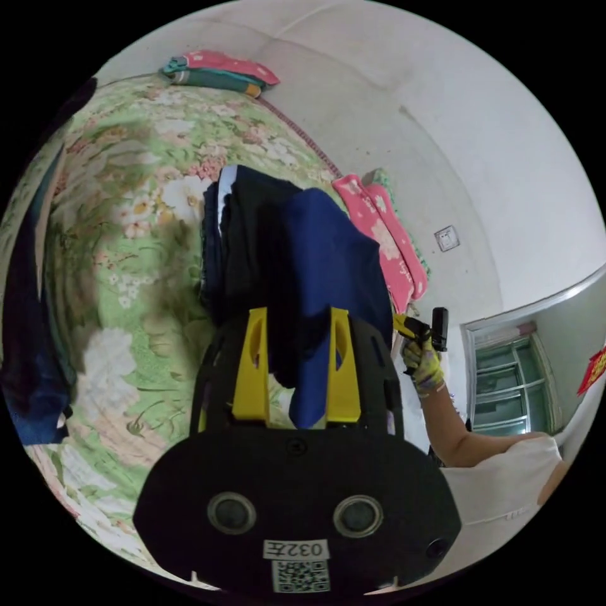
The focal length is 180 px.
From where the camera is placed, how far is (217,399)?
0.206ft

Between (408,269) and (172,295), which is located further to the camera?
(408,269)

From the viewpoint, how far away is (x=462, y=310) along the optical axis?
680 mm

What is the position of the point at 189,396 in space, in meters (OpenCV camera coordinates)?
(-0.133, 0.100, 0.162)

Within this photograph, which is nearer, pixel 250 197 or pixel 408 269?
pixel 250 197

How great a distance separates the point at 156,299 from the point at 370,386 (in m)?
0.229

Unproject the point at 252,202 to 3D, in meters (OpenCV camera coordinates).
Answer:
(-0.059, -0.120, 0.174)

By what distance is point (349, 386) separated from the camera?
71mm

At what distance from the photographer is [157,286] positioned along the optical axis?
0.168m

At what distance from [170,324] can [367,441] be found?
0.216 metres

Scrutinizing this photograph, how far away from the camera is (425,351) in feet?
1.101

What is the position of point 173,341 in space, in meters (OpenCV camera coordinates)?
(-0.150, 0.036, 0.167)

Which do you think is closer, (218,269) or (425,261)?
(218,269)

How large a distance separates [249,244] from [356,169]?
78.5 cm

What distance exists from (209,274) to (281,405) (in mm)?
199

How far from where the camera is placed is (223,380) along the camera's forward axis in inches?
2.77

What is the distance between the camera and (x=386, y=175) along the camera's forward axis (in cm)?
57.9

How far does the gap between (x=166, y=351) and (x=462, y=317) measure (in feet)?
3.593

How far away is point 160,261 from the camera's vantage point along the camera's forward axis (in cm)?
17.6

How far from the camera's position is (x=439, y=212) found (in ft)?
1.809

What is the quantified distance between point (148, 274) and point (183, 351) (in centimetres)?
10.6
